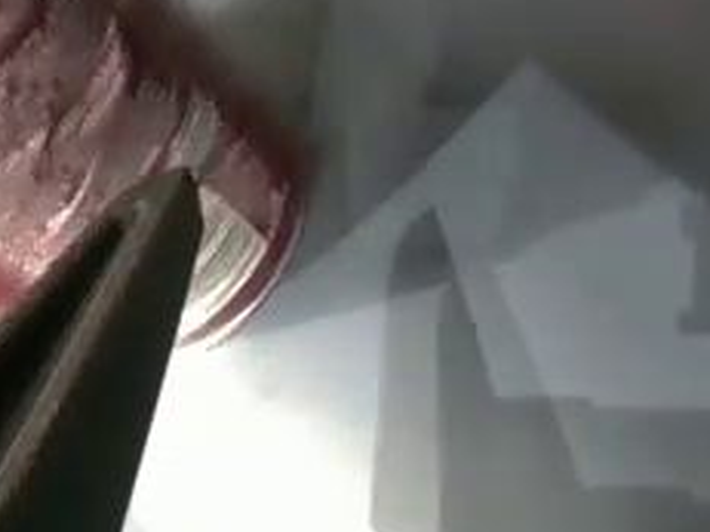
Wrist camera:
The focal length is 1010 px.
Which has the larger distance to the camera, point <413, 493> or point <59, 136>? The more distant is point <413, 493>.
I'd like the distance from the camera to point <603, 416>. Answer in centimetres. It's roughly 20.5 cm from the lens.
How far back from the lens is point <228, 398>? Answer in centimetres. Roughly 22.0 cm.
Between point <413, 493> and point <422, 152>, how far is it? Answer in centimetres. I'd say 7.5 cm.
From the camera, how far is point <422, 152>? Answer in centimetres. Around 22.7 cm.
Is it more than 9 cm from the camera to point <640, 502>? yes
